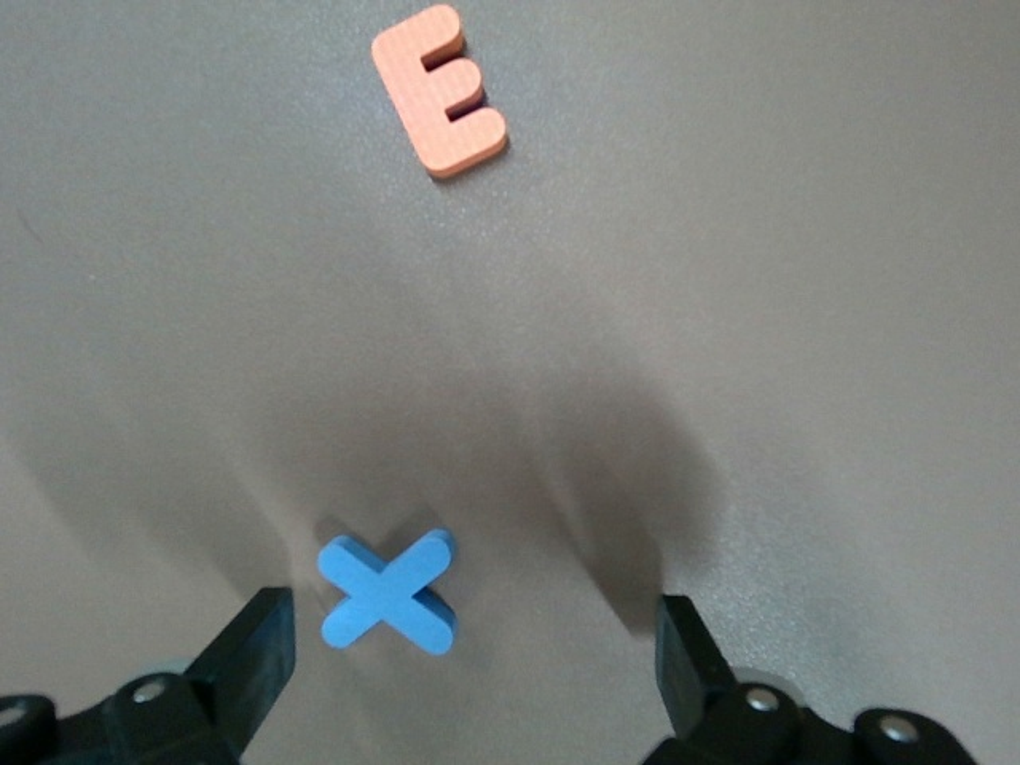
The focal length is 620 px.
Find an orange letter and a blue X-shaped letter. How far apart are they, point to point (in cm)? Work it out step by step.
Orange letter: at (451, 139), depth ≈ 13.4 cm
Blue X-shaped letter: at (391, 593), depth ≈ 14.6 cm
Gap in the image plane ≈ 10.4 cm
Depth gap = 14.6 − 13.4 = 1.2 cm
Total distance = √(gap in the image plane² + depth gap²) = √(10.4² + 1.2²) = 10.5 cm
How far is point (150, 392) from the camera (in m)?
0.15
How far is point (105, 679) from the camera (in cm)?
15.9
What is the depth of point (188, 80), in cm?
14.0
